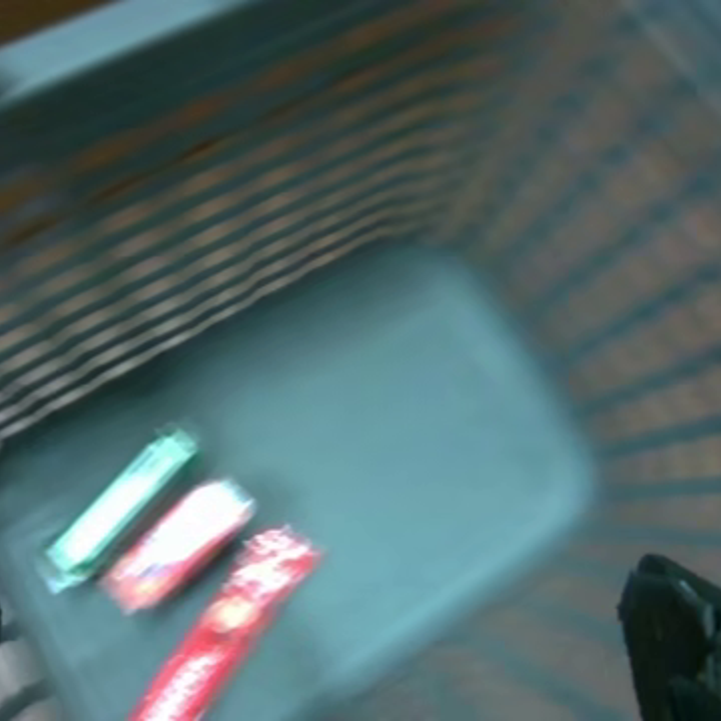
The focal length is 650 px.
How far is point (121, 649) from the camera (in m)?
0.370
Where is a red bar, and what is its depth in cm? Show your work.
Position in the image: (239, 615)
Edges: (200, 617), (247, 652)
Size in pixels = sqrt((247 - 200)**2 + (652 - 617)**2) = 59 px
True size ~ 3.4 cm
Distance = focal length * true size / size in pixels = 650 * 3.4 / 59 = 37.5 cm
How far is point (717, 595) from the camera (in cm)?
7.8
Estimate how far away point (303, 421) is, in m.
0.418
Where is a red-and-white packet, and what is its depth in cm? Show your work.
Position in the image: (179, 541)
Edges: (158, 521), (199, 567)
Size in pixels = sqrt((199 - 158)**2 + (567 - 521)**2) = 62 px
True size ~ 3.4 cm
Distance = focal length * true size / size in pixels = 650 * 3.4 / 62 = 35.6 cm
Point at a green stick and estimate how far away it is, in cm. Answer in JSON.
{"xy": [117, 507], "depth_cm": 36.3}
